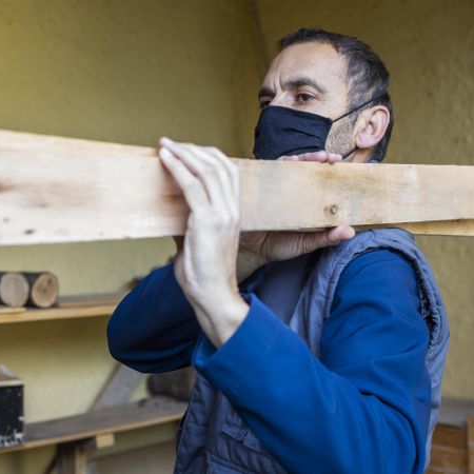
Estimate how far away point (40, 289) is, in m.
3.178
